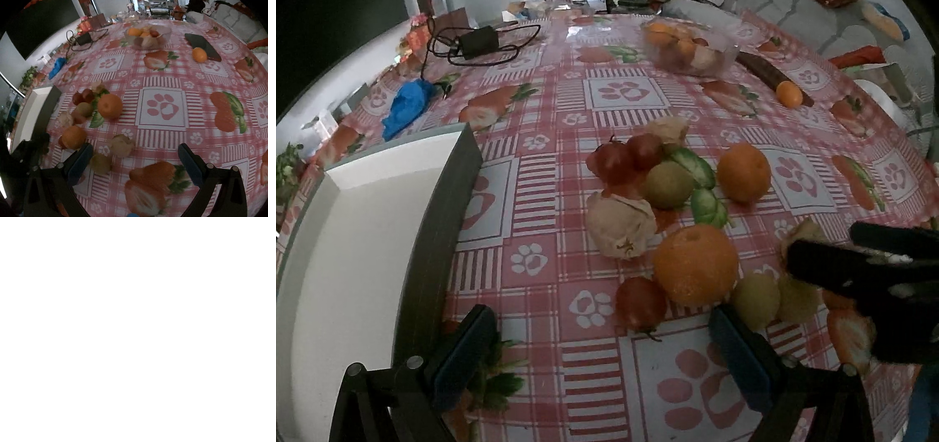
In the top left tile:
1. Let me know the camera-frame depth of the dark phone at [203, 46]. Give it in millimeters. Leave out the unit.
197
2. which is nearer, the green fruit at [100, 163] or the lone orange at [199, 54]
green fruit
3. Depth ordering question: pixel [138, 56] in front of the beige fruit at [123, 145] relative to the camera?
no
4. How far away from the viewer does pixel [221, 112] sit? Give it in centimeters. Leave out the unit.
12.4
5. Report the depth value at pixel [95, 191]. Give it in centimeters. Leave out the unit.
10.8
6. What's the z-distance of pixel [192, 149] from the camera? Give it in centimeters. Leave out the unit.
11.4
